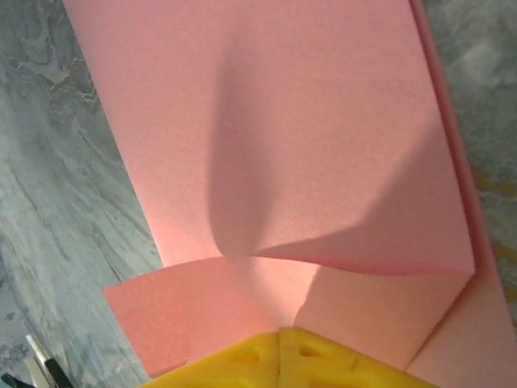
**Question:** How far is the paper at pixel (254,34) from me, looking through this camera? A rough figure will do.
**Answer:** Its depth is about 76mm.

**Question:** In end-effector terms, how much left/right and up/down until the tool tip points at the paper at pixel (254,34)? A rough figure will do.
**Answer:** About 4mm left and 62mm up.

